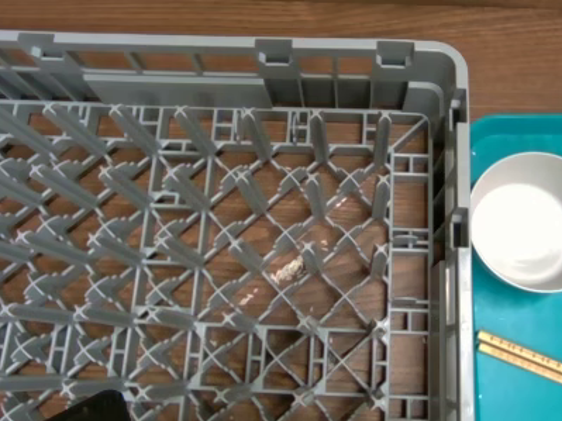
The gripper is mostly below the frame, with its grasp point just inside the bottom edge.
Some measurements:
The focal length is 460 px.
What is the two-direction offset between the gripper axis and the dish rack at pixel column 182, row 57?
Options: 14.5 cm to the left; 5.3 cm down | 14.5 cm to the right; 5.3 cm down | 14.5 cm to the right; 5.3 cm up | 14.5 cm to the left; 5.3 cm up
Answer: 14.5 cm to the left; 5.3 cm up
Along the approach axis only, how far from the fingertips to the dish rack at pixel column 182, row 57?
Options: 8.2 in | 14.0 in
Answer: 14.0 in
